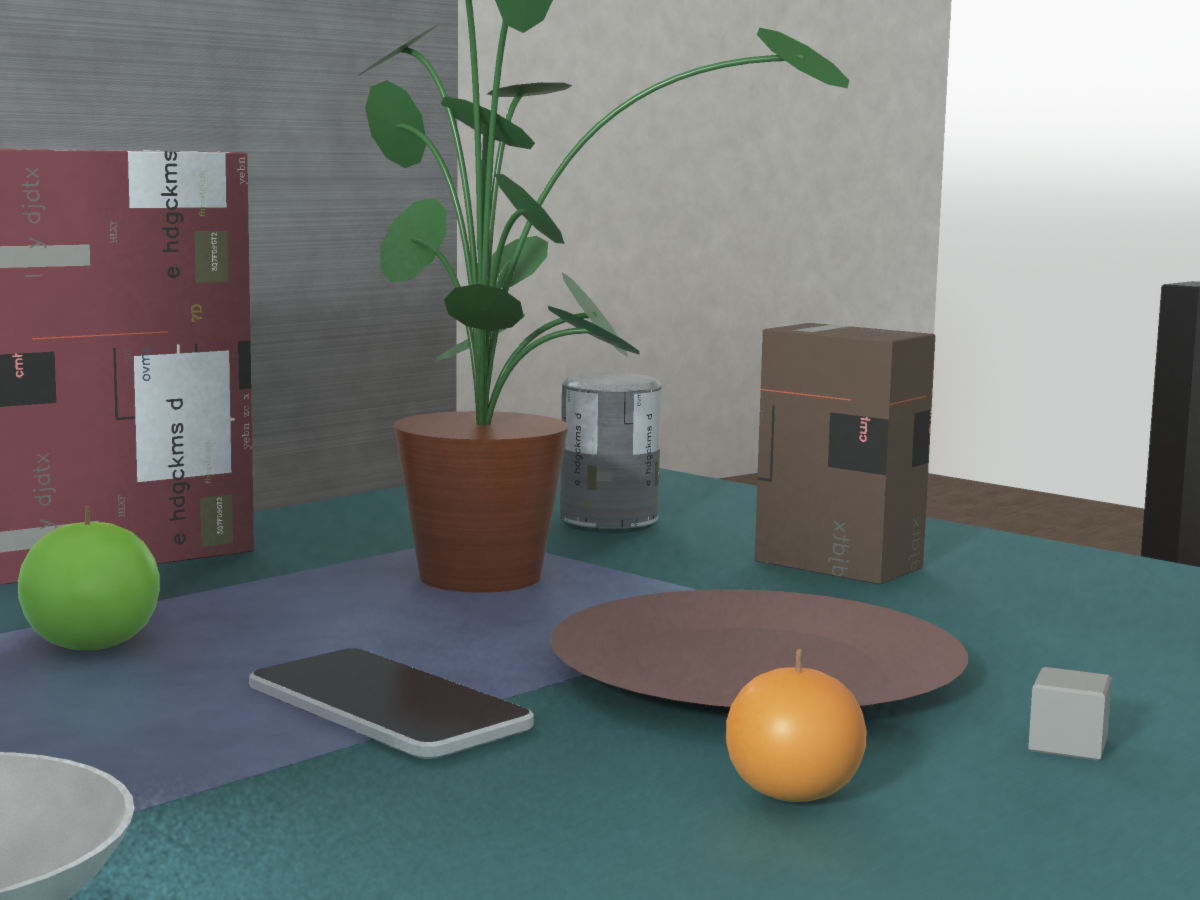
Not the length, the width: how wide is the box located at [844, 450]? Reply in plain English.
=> Around 11.4 cm across.
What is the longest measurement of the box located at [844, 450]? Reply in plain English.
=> Looks like 16.6 cm.
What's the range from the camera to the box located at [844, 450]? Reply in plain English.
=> Roughly 113.5 cm from the viewpoint.
